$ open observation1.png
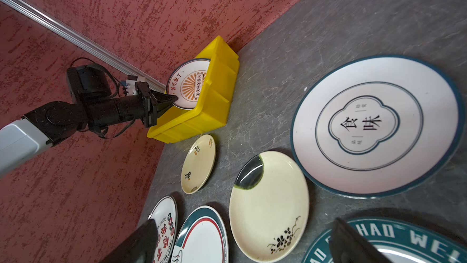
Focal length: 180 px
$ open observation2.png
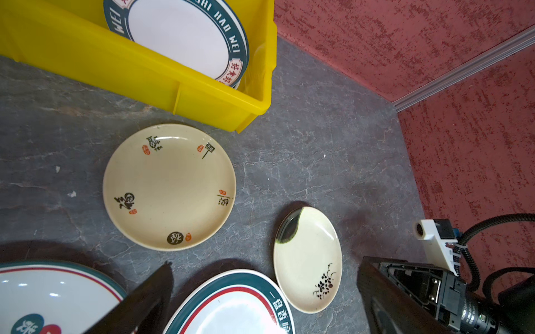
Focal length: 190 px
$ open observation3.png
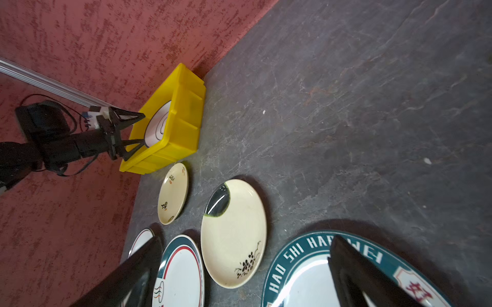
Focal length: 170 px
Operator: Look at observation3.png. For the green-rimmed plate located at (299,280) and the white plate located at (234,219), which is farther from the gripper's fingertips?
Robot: the white plate
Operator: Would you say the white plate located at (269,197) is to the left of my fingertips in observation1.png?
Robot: no
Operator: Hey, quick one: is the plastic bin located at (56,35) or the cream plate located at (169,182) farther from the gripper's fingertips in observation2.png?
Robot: the plastic bin
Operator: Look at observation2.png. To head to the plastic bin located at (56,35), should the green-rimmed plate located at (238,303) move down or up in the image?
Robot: up
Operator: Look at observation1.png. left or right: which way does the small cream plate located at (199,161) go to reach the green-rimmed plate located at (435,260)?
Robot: right
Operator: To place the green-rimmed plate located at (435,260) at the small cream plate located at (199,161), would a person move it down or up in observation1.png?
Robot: up
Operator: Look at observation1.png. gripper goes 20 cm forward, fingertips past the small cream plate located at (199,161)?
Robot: no
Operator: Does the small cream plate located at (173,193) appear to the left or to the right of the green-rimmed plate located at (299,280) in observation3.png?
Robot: left
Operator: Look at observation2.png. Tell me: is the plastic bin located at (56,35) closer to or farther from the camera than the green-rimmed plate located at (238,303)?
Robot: closer
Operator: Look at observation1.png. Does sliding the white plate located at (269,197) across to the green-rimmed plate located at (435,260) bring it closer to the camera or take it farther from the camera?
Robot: closer
